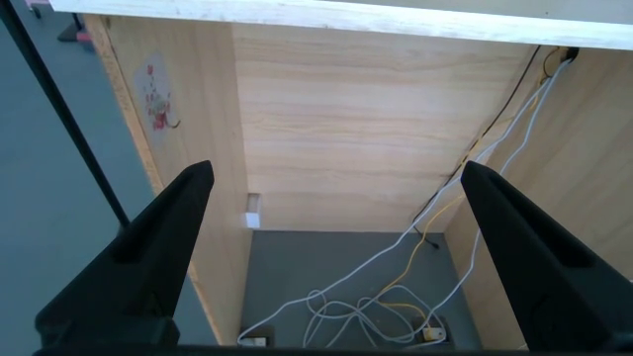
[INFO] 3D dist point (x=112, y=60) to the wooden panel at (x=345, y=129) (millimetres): 721
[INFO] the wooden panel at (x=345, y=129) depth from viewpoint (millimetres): 925
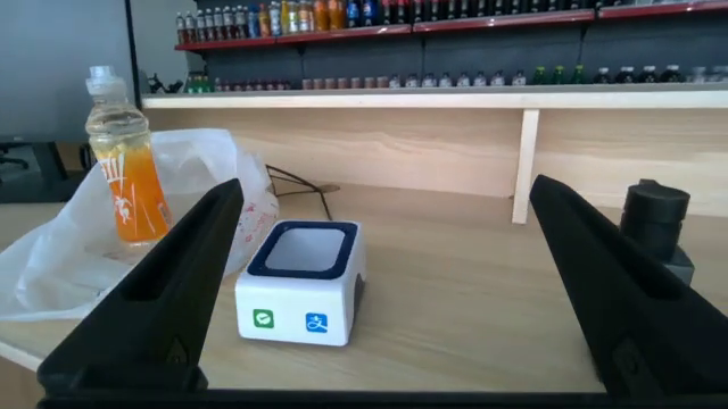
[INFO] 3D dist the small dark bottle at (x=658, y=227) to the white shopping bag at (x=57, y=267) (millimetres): 589
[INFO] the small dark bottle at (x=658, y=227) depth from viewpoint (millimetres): 223
